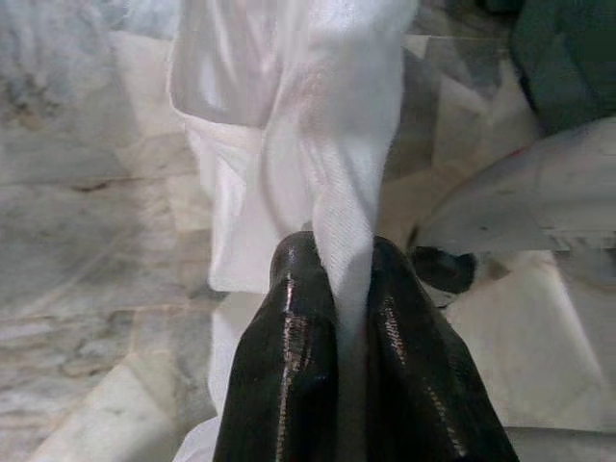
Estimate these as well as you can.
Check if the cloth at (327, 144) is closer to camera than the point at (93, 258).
Yes.

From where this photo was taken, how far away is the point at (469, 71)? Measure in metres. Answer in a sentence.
Seen from the camera, the point at (469, 71) lies at a depth of 1.146 metres.

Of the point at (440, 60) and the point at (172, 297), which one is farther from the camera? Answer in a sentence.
Of the point at (172, 297) and the point at (440, 60), the one sitting further away is the point at (440, 60).

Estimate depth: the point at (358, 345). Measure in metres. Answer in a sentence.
The distance from the camera to the point at (358, 345) is 0.066 metres.

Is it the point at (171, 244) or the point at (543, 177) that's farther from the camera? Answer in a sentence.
Out of the point at (171, 244) and the point at (543, 177), the one further from the camera is the point at (171, 244).

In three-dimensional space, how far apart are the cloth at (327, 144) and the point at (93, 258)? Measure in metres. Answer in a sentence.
The Euclidean distance from the cloth at (327, 144) to the point at (93, 258) measures 0.861 metres.

